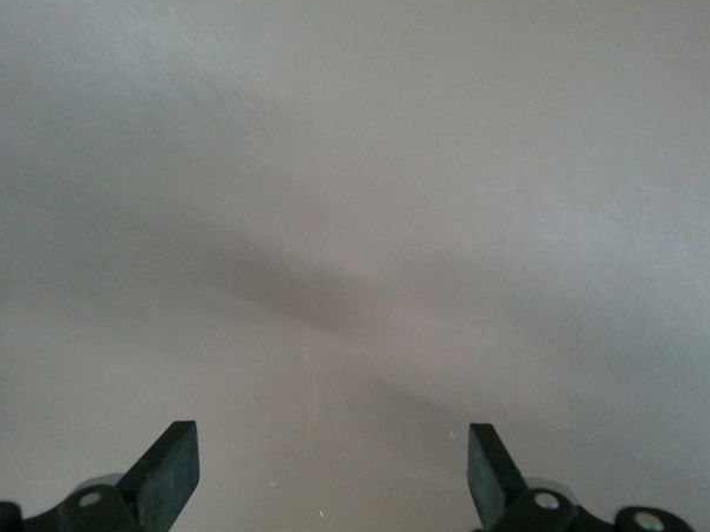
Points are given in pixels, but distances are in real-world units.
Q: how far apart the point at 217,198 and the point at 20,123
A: 10.9 centimeters.
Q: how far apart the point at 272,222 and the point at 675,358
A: 23.4 centimeters.
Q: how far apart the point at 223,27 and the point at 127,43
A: 4.9 centimeters.
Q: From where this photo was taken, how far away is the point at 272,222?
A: 24.5 centimeters.
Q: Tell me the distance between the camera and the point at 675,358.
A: 24.9 centimeters.
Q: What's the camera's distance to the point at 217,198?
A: 24.4 centimeters.
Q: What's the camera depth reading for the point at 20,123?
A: 24.2 centimeters.
